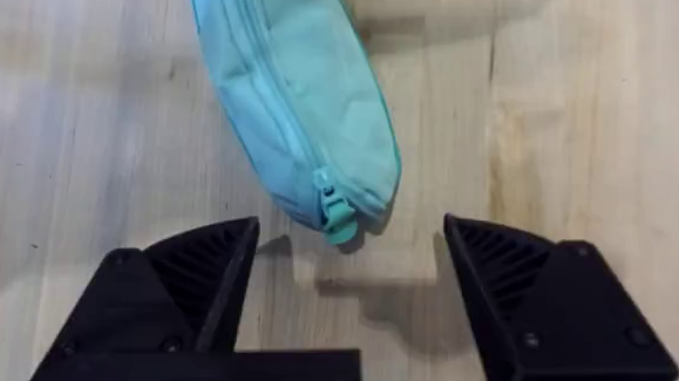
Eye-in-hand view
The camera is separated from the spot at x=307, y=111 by 200 mm.
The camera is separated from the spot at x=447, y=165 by 273 mm.
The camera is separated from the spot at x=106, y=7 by 298 mm.
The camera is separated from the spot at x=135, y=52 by 294 mm.
